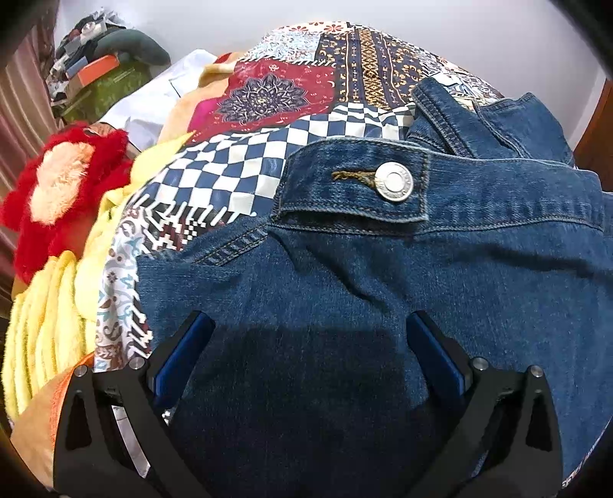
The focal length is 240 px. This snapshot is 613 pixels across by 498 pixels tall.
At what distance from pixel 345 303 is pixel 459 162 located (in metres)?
0.096

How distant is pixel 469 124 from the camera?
0.112 meters

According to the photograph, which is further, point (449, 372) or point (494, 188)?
point (494, 188)

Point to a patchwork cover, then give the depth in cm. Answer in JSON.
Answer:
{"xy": [291, 88], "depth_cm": 26.2}

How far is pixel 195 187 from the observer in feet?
0.475

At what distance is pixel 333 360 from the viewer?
3.64 inches

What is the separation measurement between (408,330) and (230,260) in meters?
0.094

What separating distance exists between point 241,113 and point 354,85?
15.7cm

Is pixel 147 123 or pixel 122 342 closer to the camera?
pixel 122 342

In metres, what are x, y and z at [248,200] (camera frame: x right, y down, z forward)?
(-0.037, -0.030, 0.145)

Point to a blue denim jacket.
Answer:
(383, 276)

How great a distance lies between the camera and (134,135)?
31.2 cm

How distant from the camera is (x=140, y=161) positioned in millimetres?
204

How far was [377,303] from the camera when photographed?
10.4 cm

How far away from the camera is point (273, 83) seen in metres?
0.265

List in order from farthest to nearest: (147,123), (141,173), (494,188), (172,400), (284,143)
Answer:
1. (147,123)
2. (141,173)
3. (284,143)
4. (494,188)
5. (172,400)

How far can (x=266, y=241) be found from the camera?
12.2cm

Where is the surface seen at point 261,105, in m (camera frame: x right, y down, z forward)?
(-0.056, -0.176, 0.251)

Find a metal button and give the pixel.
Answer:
[394, 181]

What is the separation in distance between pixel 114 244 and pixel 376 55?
431 mm
